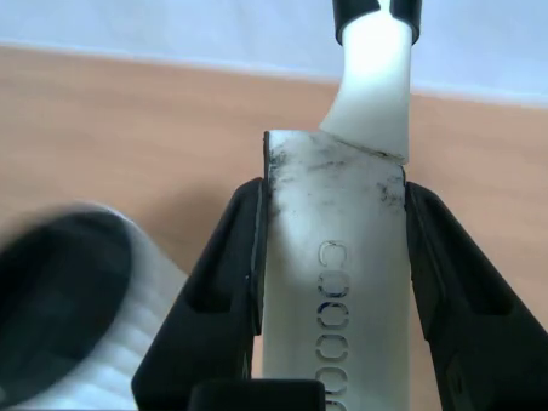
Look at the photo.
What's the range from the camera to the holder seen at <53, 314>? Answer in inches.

about 11.4 inches

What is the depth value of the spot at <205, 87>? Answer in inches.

about 30.0 inches

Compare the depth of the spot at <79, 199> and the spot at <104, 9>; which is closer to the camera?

the spot at <79, 199>

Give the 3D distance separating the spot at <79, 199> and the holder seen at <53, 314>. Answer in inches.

about 15.3 inches

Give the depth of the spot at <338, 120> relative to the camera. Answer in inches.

about 5.0 inches

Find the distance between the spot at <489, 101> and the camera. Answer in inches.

about 22.7 inches

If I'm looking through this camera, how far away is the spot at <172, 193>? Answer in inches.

about 24.4 inches

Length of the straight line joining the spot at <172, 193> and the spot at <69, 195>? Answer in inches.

about 6.9 inches

